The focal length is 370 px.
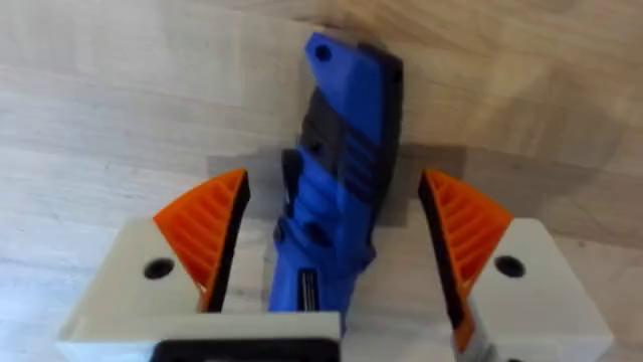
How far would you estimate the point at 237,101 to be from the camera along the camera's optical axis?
0.627 ft

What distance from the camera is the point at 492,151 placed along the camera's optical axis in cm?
19.8

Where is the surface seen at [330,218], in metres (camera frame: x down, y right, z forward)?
(0.020, 0.002, 0.174)

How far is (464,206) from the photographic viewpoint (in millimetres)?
149

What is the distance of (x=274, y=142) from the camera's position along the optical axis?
0.200 metres

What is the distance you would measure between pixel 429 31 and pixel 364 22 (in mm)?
31

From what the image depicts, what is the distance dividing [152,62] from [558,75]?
0.661 ft

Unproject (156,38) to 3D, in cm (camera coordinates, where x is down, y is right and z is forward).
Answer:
(-6.7, -8.3, 18.0)

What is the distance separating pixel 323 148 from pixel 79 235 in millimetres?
176

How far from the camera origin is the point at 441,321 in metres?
0.255

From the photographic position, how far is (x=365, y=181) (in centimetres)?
16.7

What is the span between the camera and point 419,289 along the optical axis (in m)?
0.242

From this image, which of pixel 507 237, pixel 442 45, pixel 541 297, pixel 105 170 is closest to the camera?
pixel 541 297

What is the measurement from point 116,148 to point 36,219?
79mm

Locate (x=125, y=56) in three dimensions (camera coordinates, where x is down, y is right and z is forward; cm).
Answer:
(-6.0, -10.1, 18.4)

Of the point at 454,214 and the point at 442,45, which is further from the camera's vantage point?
the point at 442,45

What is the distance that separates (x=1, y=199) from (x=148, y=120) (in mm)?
114

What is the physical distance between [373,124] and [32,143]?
191mm

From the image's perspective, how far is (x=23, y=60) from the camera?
0.614 ft

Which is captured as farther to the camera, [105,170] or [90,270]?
[90,270]

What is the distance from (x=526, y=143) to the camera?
0.642 feet

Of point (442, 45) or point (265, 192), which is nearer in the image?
point (442, 45)

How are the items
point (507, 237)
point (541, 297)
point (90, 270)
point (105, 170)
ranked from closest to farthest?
point (541, 297)
point (507, 237)
point (105, 170)
point (90, 270)
